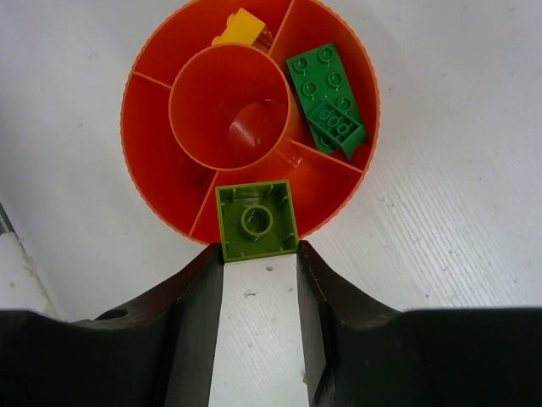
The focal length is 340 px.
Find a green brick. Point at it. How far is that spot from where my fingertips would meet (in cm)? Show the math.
Where the fingertips would meet: at (261, 249), depth ≈ 14.9 cm
Green brick: at (257, 218), depth ≈ 14.4 cm
Ahead = object depth - fingertip depth = 14.4 - 14.9 = -0.5 cm
Right of the fingertips ≈ -0.2 cm
Down from the fingertips ≈ -1.4 cm
Total distance = √(ahead² + right² + down²) = √((-0.5)² + (-0.2)² + (-1.4)²) = 1.5 cm
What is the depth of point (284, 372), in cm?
28.2
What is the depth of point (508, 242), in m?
0.25
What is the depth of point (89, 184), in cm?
30.9
